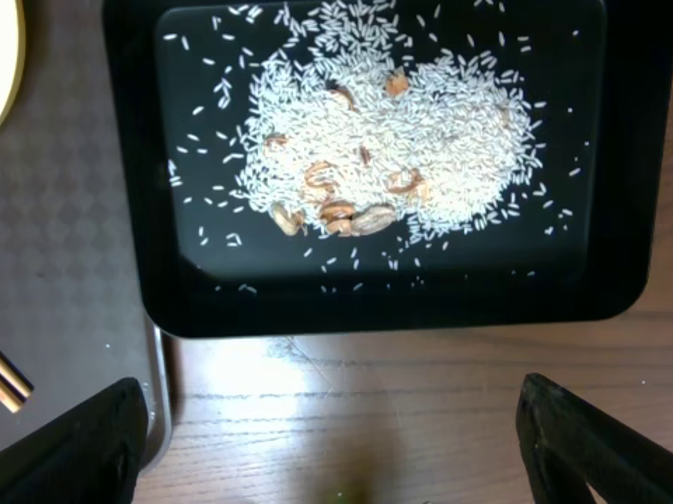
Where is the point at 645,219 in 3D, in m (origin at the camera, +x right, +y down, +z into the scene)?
(0.164, -0.017, 0.244)

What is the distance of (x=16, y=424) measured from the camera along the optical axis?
0.296 meters

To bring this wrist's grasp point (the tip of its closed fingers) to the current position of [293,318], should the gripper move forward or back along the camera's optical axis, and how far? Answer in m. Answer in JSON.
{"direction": "forward", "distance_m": 0.171}

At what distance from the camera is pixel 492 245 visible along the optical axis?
27.9 cm

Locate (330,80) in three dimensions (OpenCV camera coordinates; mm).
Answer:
(-4, -96, 253)

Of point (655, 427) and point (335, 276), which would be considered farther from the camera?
point (655, 427)

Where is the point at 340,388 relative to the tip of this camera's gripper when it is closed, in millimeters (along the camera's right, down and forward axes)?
(5, 56, 206)

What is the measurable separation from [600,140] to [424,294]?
13.5 centimetres

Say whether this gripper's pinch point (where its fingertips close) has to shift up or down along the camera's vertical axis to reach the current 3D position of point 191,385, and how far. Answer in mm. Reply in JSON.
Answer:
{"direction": "down", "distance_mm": 54}

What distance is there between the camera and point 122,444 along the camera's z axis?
91mm

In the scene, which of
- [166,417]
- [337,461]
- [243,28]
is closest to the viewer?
[243,28]

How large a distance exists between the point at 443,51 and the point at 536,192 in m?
0.098

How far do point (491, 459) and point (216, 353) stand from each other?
202 millimetres

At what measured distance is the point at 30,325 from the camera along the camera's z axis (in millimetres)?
280

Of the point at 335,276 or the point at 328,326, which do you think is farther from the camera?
the point at 335,276

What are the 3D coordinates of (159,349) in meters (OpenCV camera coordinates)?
(-0.112, 0.061, 0.283)

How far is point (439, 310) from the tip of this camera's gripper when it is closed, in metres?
0.188

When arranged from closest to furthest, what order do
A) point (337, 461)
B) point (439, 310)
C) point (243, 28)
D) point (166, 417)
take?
point (243, 28) < point (439, 310) < point (166, 417) < point (337, 461)

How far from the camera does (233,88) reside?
0.253m

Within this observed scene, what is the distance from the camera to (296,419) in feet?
1.001

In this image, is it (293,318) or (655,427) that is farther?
(655,427)

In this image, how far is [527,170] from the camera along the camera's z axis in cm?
26.9

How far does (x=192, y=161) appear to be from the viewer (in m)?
0.261

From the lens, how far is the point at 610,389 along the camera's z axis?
30.8cm

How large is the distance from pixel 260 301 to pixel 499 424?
0.600 feet

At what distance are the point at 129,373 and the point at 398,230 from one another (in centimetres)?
19.5

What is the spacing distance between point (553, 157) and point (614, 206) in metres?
0.044
